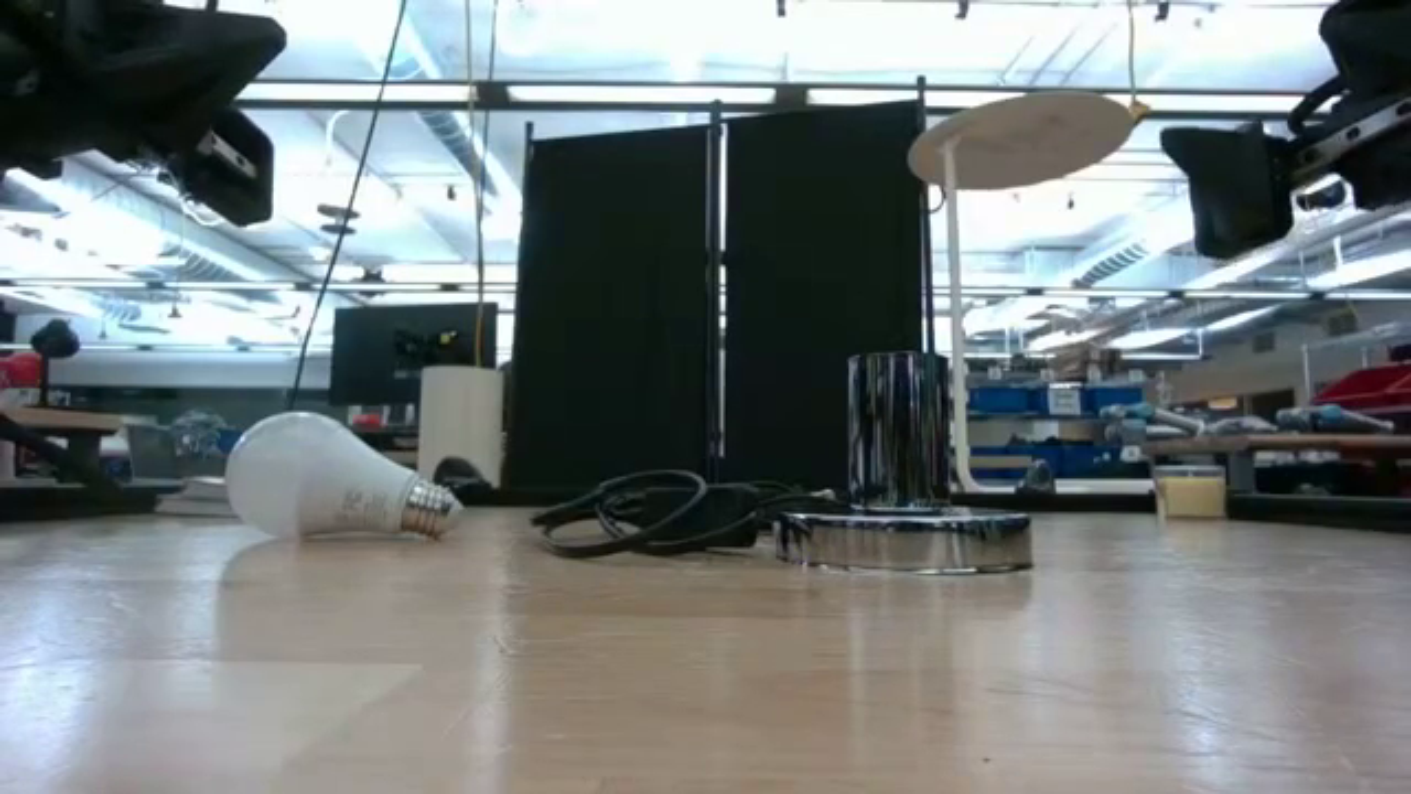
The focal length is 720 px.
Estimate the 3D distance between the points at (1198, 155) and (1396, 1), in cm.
10.8
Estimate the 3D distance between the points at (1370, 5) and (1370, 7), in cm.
0.1
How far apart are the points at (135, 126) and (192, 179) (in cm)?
4.2
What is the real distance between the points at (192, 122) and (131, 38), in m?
0.039
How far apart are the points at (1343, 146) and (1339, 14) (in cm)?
7.4
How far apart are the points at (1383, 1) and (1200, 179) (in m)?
0.111
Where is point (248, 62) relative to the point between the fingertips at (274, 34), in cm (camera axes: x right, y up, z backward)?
-1.2, -1.4, 0.0
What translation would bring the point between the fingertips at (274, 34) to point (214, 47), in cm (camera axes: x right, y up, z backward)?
-2.0, -1.2, 1.2
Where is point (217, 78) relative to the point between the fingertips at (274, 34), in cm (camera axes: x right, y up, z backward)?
-2.9, -2.0, -0.3
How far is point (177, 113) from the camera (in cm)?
34.2
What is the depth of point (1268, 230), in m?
0.375
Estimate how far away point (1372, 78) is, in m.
0.351
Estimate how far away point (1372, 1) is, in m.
0.343
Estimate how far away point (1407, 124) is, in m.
0.324
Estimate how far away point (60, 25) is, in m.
0.308
